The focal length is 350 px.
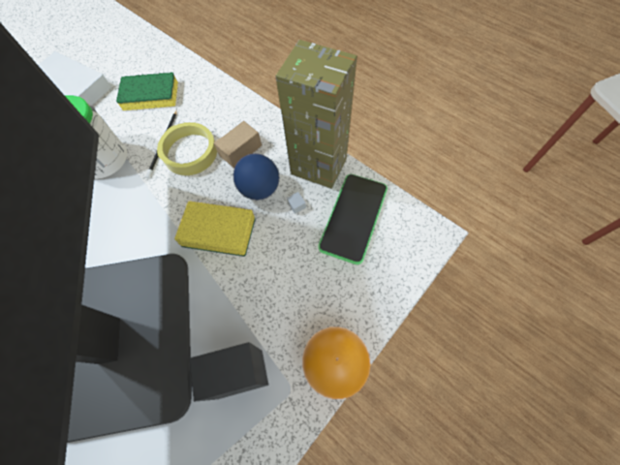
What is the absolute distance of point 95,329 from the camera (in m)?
0.41

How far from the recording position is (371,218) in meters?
0.52

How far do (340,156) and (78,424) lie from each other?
480 millimetres

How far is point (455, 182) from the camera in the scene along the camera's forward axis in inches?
60.17

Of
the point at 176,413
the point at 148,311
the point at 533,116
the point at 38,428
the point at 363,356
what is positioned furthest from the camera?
the point at 533,116

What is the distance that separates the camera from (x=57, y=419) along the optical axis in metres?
0.31

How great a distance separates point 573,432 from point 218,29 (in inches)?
96.65

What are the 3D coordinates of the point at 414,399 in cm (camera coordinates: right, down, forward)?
(35.5, 57.0, 118.1)

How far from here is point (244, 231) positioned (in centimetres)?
49.1

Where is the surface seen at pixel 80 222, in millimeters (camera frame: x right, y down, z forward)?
(-264, -12, 399)

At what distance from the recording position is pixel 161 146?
0.56 m

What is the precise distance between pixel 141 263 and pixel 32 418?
0.23m

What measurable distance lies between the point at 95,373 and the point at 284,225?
1.022 feet

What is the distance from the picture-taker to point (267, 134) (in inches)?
23.54

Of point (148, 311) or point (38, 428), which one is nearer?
point (38, 428)

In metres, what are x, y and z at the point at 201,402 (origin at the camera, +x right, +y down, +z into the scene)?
(-0.133, 0.210, 0.428)

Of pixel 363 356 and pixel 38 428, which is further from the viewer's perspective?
pixel 363 356

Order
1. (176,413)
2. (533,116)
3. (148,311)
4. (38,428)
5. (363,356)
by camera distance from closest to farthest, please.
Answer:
(38,428) < (363,356) < (176,413) < (148,311) < (533,116)

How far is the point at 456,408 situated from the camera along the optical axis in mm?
1166

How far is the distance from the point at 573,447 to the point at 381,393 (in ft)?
2.04

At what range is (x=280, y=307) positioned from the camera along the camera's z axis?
1.553ft

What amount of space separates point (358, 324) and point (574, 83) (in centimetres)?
200.1

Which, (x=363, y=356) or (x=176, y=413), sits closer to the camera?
(x=363, y=356)
